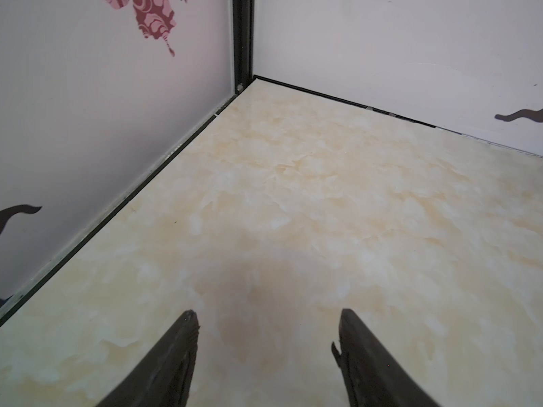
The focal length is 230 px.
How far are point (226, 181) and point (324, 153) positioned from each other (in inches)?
5.62

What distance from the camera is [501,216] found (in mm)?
281

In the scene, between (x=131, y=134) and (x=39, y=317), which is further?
(x=131, y=134)

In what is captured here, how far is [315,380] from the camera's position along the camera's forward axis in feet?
0.539

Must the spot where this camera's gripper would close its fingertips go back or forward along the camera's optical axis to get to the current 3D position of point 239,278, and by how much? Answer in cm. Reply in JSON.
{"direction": "forward", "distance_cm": 10.4}

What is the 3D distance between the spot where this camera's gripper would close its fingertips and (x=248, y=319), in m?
0.095

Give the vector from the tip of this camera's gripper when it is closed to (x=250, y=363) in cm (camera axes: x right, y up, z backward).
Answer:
(-1.2, -5.9, -6.8)

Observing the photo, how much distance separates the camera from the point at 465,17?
0.327 metres

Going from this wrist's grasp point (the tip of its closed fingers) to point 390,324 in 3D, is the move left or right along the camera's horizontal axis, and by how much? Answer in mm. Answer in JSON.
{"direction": "right", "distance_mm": 99}

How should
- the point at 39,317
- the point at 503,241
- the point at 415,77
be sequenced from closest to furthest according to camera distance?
the point at 39,317, the point at 503,241, the point at 415,77

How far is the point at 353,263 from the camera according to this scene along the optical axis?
0.728 feet

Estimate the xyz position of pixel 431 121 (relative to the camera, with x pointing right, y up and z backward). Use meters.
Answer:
(0.292, 0.142, -0.424)

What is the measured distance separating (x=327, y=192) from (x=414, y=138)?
19.9 centimetres

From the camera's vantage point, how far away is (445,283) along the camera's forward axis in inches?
8.66

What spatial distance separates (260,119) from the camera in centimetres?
35.4

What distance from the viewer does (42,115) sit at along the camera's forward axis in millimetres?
190

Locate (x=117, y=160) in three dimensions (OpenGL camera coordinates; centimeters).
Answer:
(-18.5, 4.9, -26.7)

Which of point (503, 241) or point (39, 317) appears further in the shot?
point (503, 241)

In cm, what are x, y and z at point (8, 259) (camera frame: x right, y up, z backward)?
(-23.7, -4.7, -19.9)

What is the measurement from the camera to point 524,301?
21.8 cm

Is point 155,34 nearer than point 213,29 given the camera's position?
Yes

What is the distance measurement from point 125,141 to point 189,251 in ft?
0.535

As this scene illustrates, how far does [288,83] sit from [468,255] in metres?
0.396

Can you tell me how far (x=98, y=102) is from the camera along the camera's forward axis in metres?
0.229

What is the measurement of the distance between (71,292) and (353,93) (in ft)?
1.598

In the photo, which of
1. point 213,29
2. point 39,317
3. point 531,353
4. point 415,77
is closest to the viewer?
point 39,317

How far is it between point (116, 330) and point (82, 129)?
18.6cm
